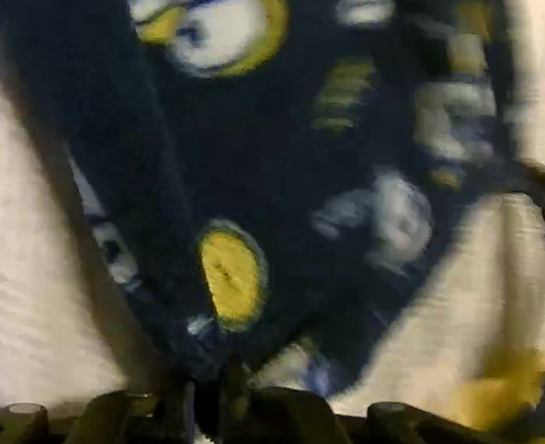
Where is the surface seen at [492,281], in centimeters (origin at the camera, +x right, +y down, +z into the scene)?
(17.3, 4.4, 38.9)

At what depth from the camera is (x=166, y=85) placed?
13.9 cm

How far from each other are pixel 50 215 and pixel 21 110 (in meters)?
0.025

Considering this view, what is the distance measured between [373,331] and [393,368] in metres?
0.071

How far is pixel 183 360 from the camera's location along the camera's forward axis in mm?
133

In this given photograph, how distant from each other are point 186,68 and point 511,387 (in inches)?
14.15

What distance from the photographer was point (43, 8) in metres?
0.101

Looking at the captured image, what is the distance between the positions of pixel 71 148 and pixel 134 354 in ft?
0.186

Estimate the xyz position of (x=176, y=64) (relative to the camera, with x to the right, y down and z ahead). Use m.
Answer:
(-0.026, -0.044, 0.140)

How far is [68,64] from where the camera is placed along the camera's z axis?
107 mm

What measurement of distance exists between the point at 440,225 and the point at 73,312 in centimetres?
16.7

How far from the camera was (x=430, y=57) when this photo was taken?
0.744 feet

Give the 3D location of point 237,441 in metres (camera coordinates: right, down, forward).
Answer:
(-0.006, 0.044, 0.099)

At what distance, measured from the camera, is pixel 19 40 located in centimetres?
10.0

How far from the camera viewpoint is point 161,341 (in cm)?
13.1

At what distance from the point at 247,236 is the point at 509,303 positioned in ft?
1.148

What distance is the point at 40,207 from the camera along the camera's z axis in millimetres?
114

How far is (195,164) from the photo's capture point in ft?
0.487
